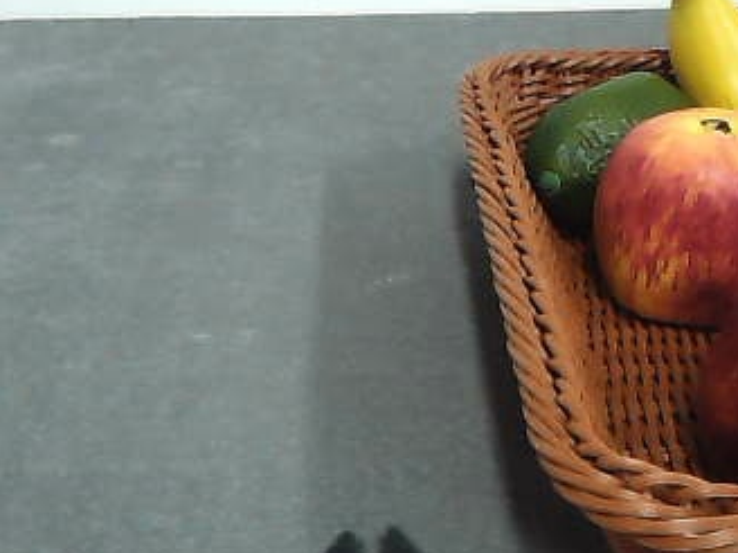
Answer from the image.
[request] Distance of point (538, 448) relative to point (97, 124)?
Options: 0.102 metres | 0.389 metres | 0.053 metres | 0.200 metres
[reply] 0.389 metres
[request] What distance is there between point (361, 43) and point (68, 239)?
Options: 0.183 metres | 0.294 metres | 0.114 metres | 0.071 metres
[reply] 0.294 metres
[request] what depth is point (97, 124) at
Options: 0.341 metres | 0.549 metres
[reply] 0.549 metres
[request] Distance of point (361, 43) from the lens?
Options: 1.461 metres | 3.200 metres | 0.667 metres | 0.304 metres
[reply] 0.667 metres
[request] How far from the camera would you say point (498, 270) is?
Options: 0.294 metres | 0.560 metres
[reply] 0.294 metres
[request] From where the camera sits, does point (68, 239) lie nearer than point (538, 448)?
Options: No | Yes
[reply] No
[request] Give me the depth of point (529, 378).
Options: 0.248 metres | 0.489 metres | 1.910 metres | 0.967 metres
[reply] 0.248 metres
